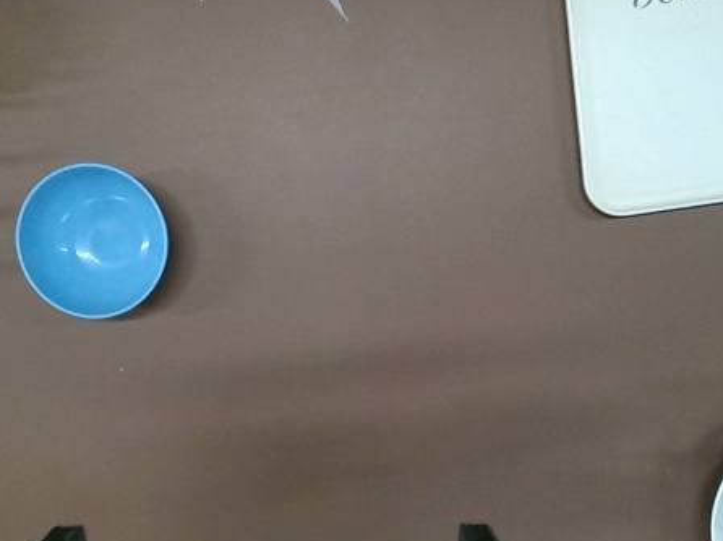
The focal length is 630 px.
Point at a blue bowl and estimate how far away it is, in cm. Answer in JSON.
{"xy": [91, 237], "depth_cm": 58.0}
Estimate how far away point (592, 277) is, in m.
0.57
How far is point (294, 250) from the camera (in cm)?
58.3
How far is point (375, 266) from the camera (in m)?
0.58
